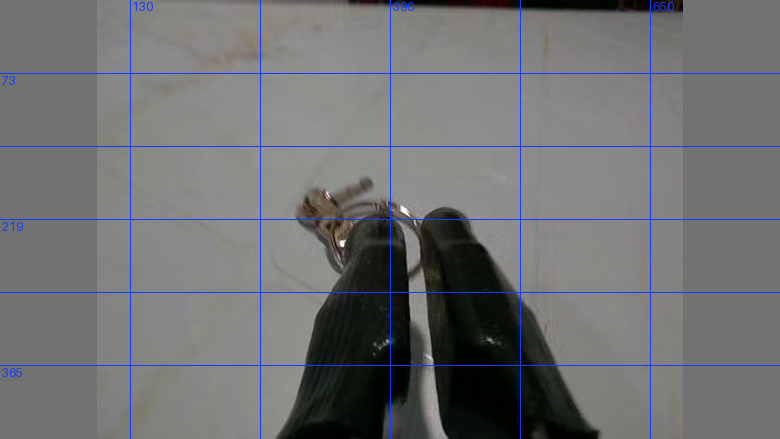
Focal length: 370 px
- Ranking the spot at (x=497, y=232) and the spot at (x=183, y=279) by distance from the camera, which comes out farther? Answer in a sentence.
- For the spot at (x=497, y=232) versus the spot at (x=183, y=279), the deeper object is the spot at (x=497, y=232).
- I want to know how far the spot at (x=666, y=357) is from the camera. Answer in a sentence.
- The estimated depth of the spot at (x=666, y=357) from the camera is 13.0 cm.
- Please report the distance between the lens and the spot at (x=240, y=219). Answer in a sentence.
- In camera coordinates, the spot at (x=240, y=219) has a depth of 15.2 cm.
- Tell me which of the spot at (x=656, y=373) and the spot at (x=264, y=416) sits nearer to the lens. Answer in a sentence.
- Between the spot at (x=264, y=416) and the spot at (x=656, y=373), the nearer to the camera turns out to be the spot at (x=264, y=416).
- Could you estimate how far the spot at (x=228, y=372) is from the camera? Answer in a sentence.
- Looking through the camera, the spot at (x=228, y=372) is about 10.9 cm away.
